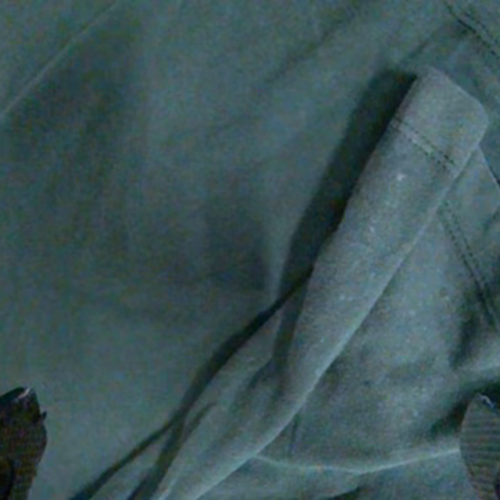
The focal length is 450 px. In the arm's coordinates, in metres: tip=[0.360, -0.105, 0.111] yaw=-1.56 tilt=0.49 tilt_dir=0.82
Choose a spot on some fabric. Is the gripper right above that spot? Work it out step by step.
Fabric: at (261, 222)
Spot straight below the gripper: (342, 311)
Error right in the image ≈ -0.043 m
Error up in the image ≈ 0.035 m
Image right, in the arm's axes = (cos(yaw), sin(yaw)) = (cos(-1.56), sin(-1.56)) = (0.011, -1.000)
Image up, in the arm's axes = (-sin(yaw), cos(yaw)) = (1.000, 0.011)
Move = error right × image right + error up × image up = -0.043 × (0.011, -1.000) + 0.035 × (1.000, 0.011) = (0.035, 0.043) m
Goal = tip + move = (0.360, -0.105) + (0.035, 0.043) = (0.395, -0.062) m
Distance to move = √(0.035² + 0.043²) = 0.055 m
Lined up (within 0.02 m)? 0.055 ≥ 0.02, so no
